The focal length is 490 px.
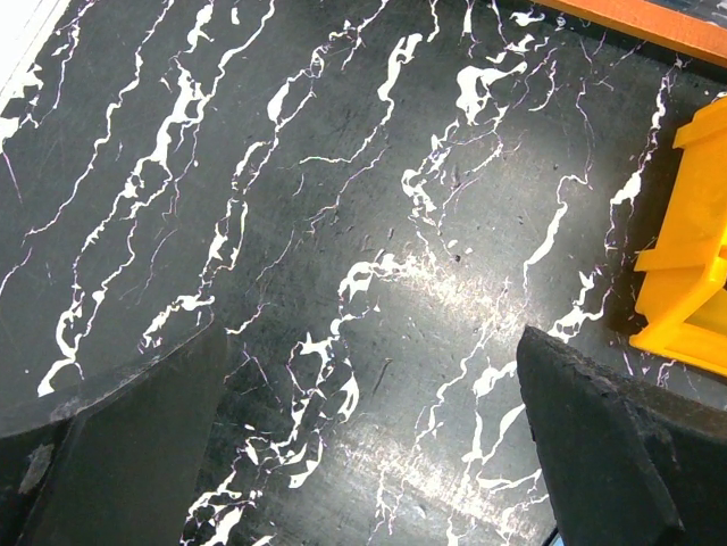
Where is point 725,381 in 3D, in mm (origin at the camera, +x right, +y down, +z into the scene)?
(245, 73, 322)

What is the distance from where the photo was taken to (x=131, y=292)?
1.021 ft

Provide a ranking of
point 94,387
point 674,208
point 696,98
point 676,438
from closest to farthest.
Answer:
point 676,438
point 94,387
point 674,208
point 696,98

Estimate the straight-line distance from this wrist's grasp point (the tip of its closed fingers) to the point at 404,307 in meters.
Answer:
0.17

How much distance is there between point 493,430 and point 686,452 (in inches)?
10.27

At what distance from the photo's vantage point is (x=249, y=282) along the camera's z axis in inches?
12.37

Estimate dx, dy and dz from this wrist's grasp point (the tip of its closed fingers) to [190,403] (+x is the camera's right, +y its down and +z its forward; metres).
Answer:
(-0.045, 0.013, -0.026)

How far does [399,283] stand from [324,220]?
0.06 metres

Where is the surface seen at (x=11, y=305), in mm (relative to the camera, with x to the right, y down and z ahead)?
(-219, 20, 308)

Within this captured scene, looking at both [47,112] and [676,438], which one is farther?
[47,112]

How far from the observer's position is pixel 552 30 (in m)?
0.33

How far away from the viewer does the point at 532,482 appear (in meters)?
0.31

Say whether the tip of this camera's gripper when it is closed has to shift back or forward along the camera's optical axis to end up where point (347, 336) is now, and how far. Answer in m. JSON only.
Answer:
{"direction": "forward", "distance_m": 0.165}

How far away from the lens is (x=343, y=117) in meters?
0.32

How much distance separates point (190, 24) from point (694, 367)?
0.41 metres

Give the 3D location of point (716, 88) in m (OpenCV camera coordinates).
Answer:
(0.246, -0.129, 0.334)

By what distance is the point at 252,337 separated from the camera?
0.31 meters

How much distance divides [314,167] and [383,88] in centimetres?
7.1

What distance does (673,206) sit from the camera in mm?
305

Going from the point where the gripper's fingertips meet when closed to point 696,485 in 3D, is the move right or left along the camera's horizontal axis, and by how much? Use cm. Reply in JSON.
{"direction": "right", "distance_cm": 4.4}

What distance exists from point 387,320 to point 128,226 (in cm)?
17.5

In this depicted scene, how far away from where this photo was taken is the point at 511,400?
1.035 ft

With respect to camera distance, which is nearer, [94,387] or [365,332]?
[94,387]

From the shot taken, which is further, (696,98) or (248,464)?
(696,98)

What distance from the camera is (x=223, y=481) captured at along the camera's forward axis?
306 mm

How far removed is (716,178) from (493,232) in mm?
129

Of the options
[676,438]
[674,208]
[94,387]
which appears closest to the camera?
[676,438]
